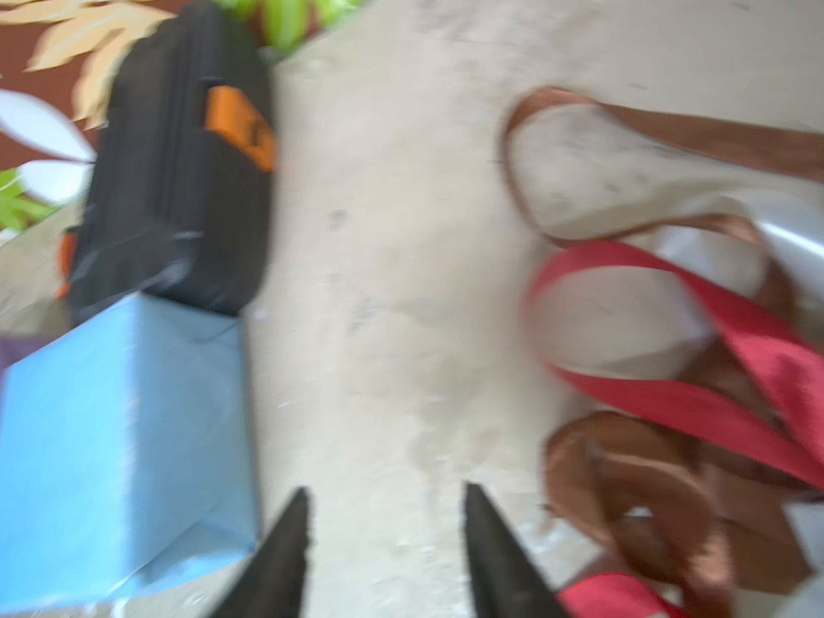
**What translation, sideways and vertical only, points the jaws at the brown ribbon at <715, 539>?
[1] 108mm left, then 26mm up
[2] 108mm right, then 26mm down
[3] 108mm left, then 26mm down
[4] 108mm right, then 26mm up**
2

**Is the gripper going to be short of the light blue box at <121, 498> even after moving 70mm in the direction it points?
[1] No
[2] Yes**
1

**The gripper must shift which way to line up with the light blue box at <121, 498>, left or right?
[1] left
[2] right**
1

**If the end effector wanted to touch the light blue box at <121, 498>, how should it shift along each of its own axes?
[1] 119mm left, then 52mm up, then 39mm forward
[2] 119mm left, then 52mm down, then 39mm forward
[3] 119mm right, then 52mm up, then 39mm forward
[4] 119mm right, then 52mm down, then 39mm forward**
2

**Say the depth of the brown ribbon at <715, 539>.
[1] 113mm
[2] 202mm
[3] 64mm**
1

